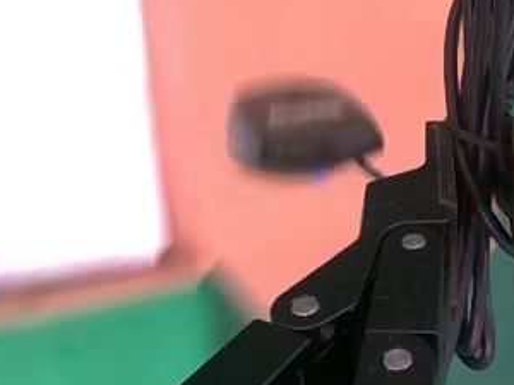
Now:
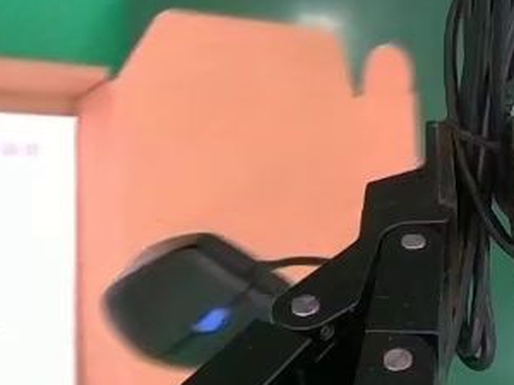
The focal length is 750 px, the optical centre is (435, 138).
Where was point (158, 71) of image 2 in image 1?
out of view
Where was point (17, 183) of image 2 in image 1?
[87, 3]
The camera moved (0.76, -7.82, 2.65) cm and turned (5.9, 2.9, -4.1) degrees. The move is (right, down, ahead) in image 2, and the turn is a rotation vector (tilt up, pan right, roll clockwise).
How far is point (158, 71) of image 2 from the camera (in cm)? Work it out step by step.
Match in image 1: out of view, so can't triangulate
Estimated depth ≈ 44.0 cm
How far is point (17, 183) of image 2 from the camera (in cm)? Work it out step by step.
Match in image 1: (87, 3)
Lens distortion: small
Corrected for the turn = (87, 3) rotated by (-5.9, -2.9, 4.1) degrees = (53, 53)
Parallax in y = 53 - 183 = -130 px
Pixels from centre = 53 - 138 = -85 px
Depth = (focal length * move down - pixels from centre * move ahead) / parallax = (750 * (-7.82) - (-85) * 2.65) / (-130) = (-5865 - (-225.25)) / (-130) = -5639.75 / (-130) = 43.4 cm
